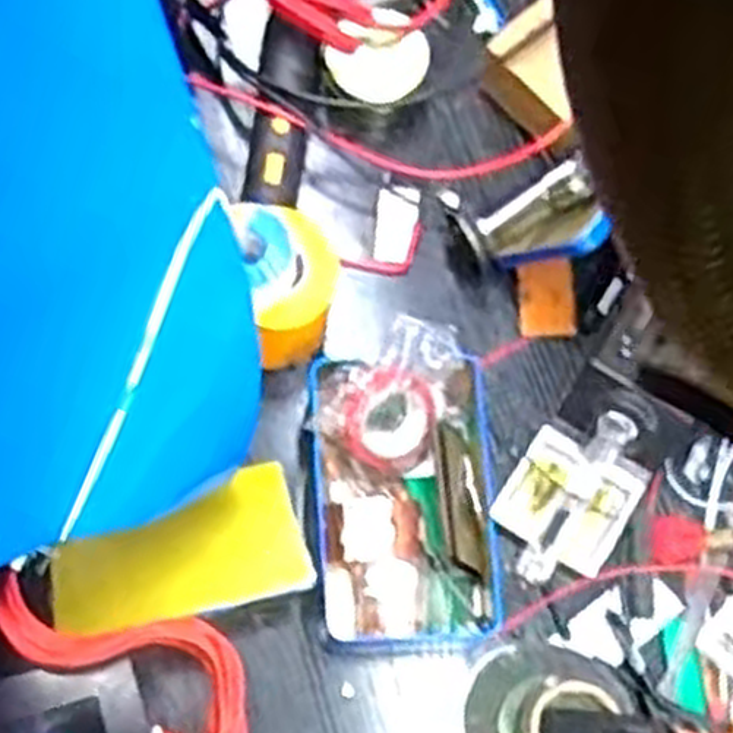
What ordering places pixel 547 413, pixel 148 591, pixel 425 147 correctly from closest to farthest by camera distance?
1. pixel 148 591
2. pixel 547 413
3. pixel 425 147

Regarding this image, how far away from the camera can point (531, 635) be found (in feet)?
2.25

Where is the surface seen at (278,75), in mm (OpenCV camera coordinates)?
(-60, -187, 777)

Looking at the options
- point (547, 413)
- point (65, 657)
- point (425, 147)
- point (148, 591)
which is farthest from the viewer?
point (425, 147)

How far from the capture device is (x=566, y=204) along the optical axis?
0.74m

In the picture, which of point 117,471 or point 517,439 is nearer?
point 117,471

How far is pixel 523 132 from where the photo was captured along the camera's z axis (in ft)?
2.67

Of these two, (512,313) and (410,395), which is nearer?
(410,395)

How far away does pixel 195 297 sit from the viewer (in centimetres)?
62.3

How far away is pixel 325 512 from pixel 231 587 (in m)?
0.07

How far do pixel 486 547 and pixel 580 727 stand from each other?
4.54 inches

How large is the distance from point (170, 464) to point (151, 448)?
14 millimetres

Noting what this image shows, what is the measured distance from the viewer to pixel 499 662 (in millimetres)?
675

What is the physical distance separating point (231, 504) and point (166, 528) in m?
0.04

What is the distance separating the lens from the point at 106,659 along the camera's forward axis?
23.06 inches

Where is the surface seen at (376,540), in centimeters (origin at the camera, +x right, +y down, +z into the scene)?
(0.6, 9.9, 64.1)

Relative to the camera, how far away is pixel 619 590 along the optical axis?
694 millimetres

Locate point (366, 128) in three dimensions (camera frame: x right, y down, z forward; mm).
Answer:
(-2, -159, 806)

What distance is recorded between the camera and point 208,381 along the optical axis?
0.62m

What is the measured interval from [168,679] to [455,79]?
1.461ft

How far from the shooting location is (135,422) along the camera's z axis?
621mm

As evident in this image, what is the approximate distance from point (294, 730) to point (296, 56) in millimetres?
440

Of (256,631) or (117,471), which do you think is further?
(256,631)
